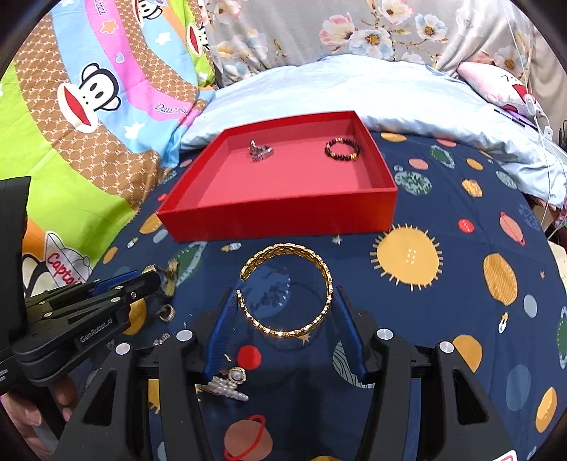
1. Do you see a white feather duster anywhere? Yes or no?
no
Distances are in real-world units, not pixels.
2. The spot at (341, 278) is how far from the spot at (369, 165)? Tell me briefly.
They're about 6.3 inches apart.
3. In this picture, how far from the camera is the red tray at (283, 216)? Tell me briefly. It may not be in the frame, in which case answer 'null'.
Estimated at 7.6 inches.
